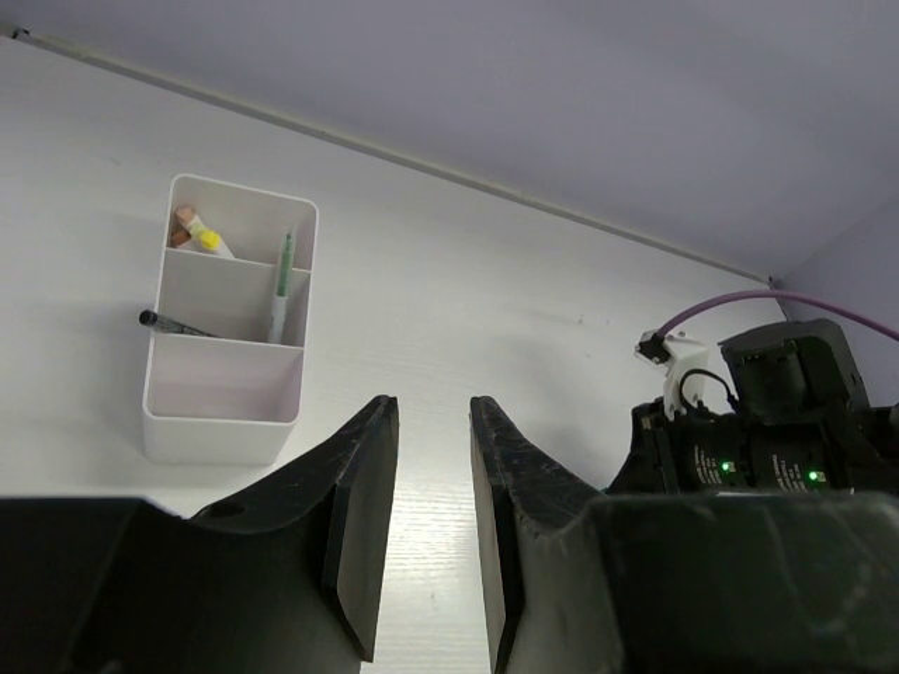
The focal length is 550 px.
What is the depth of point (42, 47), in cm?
54.2
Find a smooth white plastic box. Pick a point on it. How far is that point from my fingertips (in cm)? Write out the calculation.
Where the fingertips would meet: at (431, 405), depth ≈ 14.9 cm
Smooth white plastic box: at (219, 396), depth ≈ 39.2 cm
Ahead = object depth − fingertip depth = 39.2 − 14.9 = 24.3 cm
Right of the fingertips ≈ -16.1 cm
Down from the fingertips ≈ 2.1 cm
Total distance = √(ahead² + right² + down²) = √(24.3² + (-16.1)² + 2.1²) = 29.2 cm
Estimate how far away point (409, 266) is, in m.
0.590
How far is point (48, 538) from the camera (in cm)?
3.3
